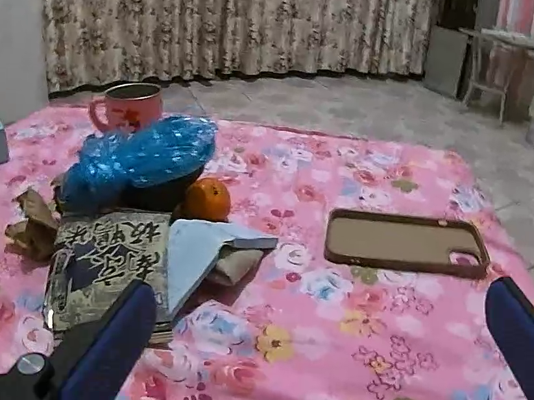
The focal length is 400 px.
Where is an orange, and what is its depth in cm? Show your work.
Location: (207, 201)
Endpoints: (184, 199), (230, 199)
Size in the image = 230 - 184 = 46 px
Real size ~ 4.1 cm
Distance = focal length * real size / size in the image = 400 * 4.1 / 46 = 35.7 cm
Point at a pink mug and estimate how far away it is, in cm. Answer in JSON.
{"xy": [131, 104], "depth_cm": 44.8}
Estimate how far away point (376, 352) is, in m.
0.24
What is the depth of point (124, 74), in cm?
222.2
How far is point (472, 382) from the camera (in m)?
0.22
